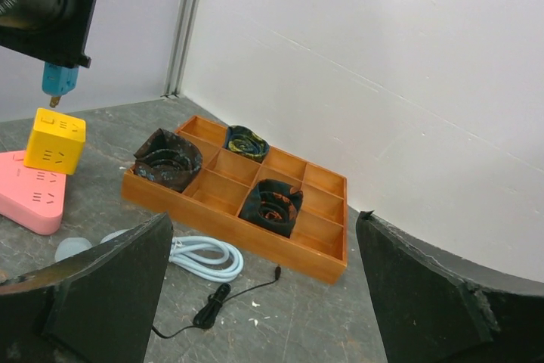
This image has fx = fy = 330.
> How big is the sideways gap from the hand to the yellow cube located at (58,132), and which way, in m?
Estimate: 0.266 metres to the left.
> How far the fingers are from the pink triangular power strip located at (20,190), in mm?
Close to 380 millimetres.
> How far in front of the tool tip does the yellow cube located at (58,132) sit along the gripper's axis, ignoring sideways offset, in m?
Close to 0.230 metres.
